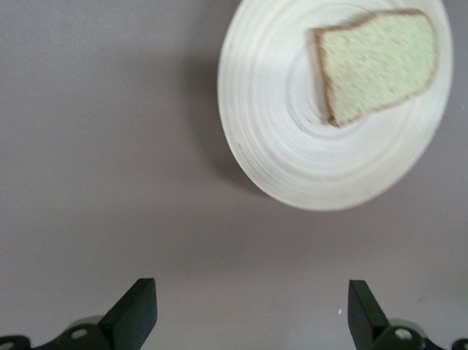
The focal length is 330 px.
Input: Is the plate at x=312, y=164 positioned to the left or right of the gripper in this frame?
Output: right
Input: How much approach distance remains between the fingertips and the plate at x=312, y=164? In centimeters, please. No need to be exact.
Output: 27 cm
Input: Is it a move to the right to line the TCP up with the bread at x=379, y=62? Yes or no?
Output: yes
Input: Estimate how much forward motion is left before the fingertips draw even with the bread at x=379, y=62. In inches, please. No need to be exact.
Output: 10 in
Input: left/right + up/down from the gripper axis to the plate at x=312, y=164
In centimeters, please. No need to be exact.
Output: right 6 cm and up 5 cm
